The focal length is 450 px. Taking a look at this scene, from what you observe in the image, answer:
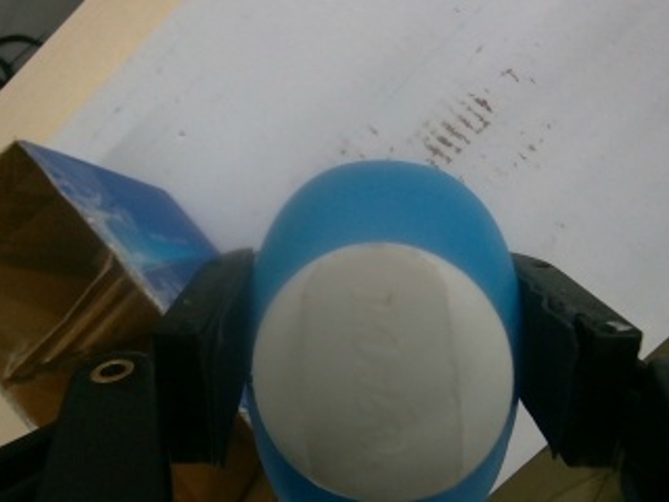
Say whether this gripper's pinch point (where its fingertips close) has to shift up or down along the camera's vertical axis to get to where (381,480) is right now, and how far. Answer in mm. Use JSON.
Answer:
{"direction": "down", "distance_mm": 29}

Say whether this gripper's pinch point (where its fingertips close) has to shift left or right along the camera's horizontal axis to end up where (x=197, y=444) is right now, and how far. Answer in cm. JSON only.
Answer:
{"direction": "left", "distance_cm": 3.1}

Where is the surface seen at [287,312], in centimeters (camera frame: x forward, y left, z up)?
(7.1, 0.7, -1.0)

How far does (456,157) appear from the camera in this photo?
1.265 ft

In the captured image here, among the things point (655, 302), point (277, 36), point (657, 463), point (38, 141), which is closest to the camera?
point (657, 463)

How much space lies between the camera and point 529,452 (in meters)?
0.37

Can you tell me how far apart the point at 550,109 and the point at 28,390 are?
1.398ft

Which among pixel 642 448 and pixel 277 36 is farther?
pixel 277 36

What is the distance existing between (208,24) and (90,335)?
0.962 feet

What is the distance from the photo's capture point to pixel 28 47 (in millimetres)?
1114

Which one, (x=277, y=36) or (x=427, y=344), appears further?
(x=277, y=36)

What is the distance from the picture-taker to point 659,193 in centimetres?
36.8

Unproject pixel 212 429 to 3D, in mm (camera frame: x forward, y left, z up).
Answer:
(73, 20, -29)

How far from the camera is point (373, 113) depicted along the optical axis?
394 millimetres

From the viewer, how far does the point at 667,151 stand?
368 millimetres

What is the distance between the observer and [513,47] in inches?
15.12

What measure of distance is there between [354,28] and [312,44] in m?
0.04

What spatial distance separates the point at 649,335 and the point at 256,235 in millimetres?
335

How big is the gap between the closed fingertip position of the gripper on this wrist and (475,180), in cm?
29.9

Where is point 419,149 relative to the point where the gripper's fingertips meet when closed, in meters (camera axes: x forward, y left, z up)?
(0.276, -0.064, 0.093)

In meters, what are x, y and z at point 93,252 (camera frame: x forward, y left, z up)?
(0.398, 0.215, -0.001)

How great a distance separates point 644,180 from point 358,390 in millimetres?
398

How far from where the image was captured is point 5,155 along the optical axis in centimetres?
24.9

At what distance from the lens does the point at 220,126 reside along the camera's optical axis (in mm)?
408

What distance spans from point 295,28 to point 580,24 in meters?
0.24

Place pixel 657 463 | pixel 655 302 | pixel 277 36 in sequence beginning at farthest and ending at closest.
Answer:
1. pixel 277 36
2. pixel 655 302
3. pixel 657 463

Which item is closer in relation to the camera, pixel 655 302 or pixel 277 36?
pixel 655 302
